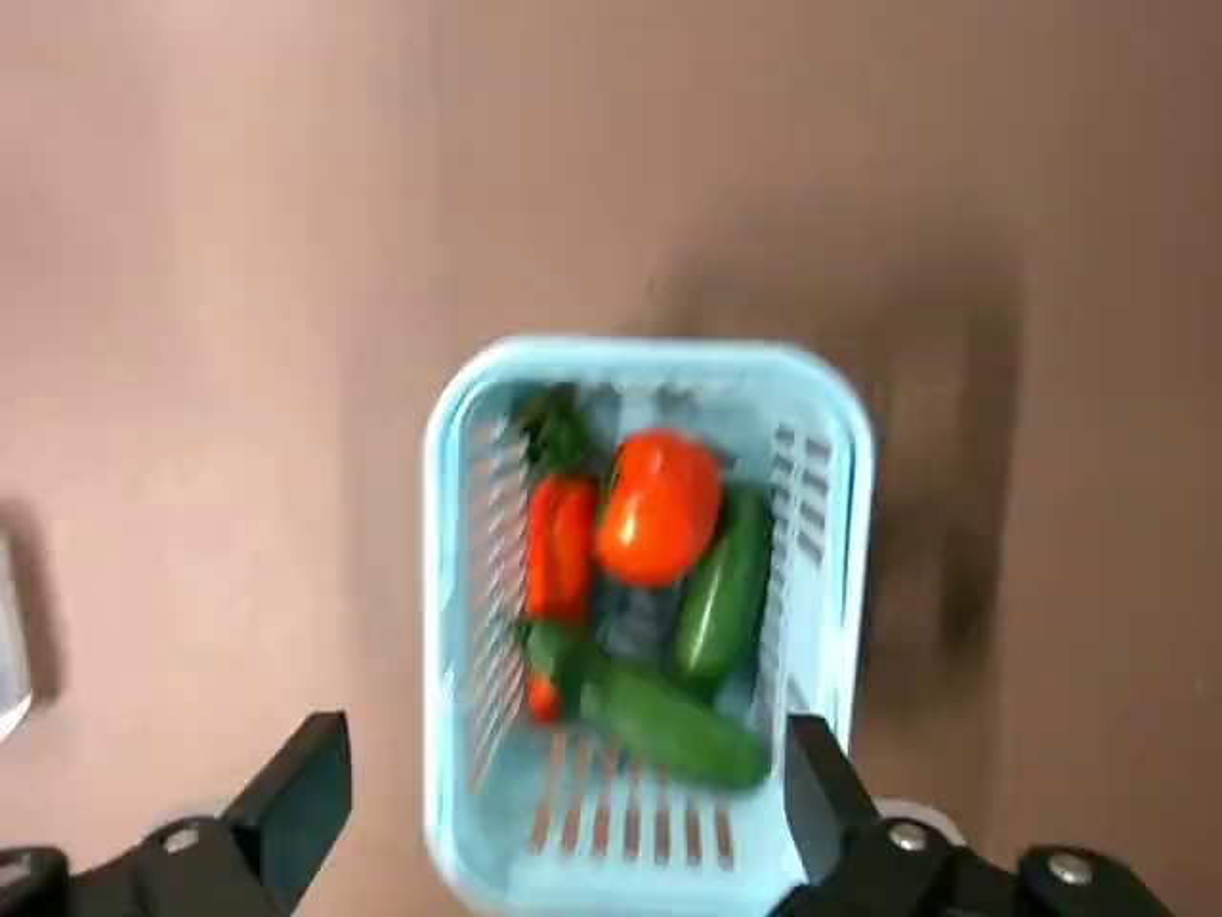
[INFO] the tomato end-to-end length: 9.0 centimetres
[INFO] true width of the tomato: 6.3 centimetres
[INFO] direct distance the long red pepper at (556,545)–the shopping basket at (453,629): 11.0 centimetres
[INFO] the shopping basket range from camera: 35.2 centimetres
